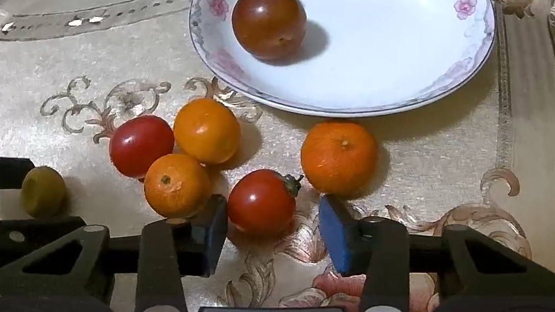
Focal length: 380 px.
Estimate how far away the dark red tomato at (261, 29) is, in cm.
20.5
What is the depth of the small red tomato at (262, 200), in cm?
16.3
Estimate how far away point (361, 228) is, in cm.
9.7
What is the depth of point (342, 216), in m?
0.107
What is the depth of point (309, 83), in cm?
20.6
